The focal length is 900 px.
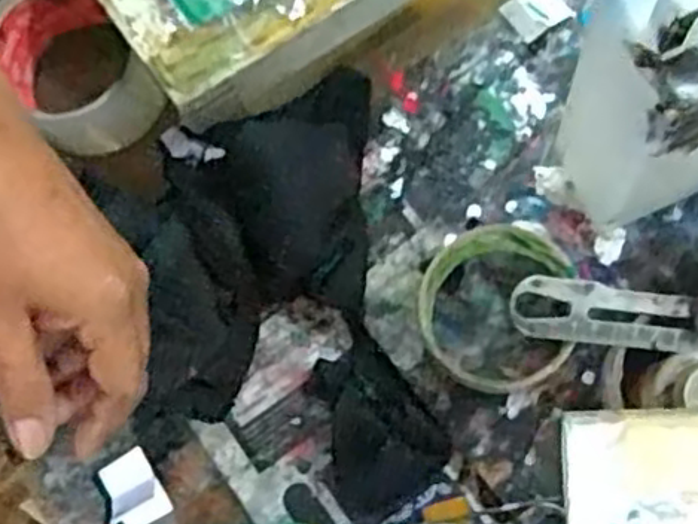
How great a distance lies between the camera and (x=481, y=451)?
0.481m

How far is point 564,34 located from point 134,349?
1.002 ft

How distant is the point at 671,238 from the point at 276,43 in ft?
0.780

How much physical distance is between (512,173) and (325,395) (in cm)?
16.5

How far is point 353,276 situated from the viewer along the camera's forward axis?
50.8 cm

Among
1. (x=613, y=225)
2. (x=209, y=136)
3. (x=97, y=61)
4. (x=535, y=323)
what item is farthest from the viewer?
(x=97, y=61)

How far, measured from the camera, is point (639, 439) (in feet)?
1.039

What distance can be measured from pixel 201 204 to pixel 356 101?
0.106 m

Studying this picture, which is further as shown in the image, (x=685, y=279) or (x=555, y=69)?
(x=555, y=69)

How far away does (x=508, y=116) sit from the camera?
0.529 m

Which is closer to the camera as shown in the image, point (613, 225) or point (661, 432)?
point (661, 432)

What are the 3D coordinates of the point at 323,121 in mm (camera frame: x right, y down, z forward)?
(-14, -81, 526)

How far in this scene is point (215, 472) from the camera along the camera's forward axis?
20.11 inches

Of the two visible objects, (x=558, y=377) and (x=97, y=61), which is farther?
(x=97, y=61)

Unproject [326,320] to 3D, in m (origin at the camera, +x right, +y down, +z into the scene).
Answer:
(-0.012, 0.033, 0.517)

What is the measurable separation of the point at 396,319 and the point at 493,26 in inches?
7.50

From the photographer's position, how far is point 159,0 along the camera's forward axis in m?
0.479

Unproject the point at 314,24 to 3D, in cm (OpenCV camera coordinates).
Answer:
(-1.7, -12.4, 47.5)

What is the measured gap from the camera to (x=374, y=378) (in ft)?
1.640

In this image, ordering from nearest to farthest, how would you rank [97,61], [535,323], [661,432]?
1. [661,432]
2. [535,323]
3. [97,61]

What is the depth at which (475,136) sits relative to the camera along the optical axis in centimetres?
52.8

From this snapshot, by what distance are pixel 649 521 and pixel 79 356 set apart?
0.945ft

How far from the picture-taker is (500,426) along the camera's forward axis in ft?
1.570
